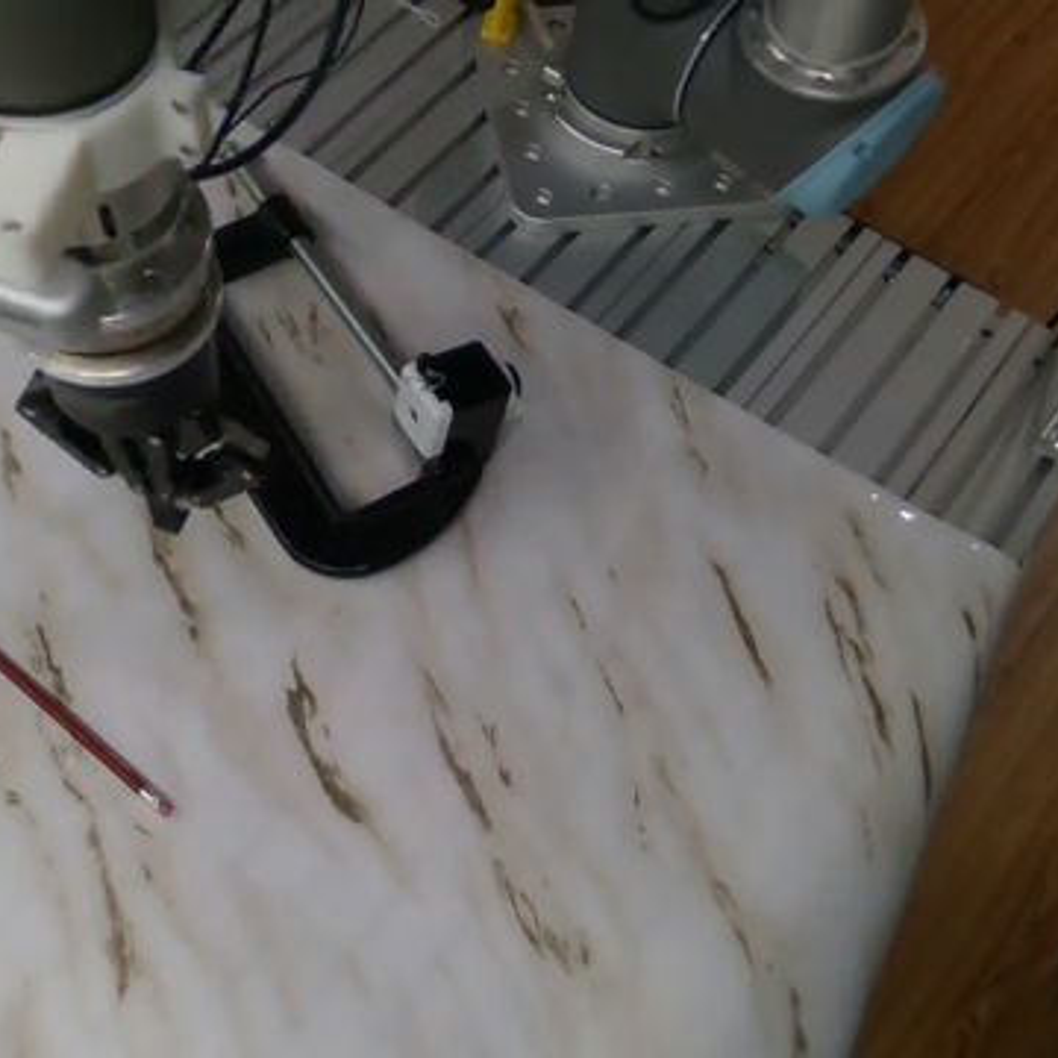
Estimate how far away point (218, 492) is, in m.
0.634
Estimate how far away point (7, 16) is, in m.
0.394
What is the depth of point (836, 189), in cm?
87.4
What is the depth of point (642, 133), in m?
0.996
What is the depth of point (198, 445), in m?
0.608
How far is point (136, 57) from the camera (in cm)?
43.2
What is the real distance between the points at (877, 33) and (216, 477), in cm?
48.5
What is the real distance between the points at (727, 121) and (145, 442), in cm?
50.9
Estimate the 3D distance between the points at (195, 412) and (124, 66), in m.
0.186
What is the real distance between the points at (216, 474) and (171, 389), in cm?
7.7
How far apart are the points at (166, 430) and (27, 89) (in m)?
0.208
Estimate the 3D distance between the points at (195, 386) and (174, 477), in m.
0.078
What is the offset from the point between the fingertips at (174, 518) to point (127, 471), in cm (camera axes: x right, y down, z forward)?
-1.5, -2.2, -5.0
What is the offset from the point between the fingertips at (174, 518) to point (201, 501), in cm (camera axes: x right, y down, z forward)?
2.0, -0.8, -5.4
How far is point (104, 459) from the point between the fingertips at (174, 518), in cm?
6.2
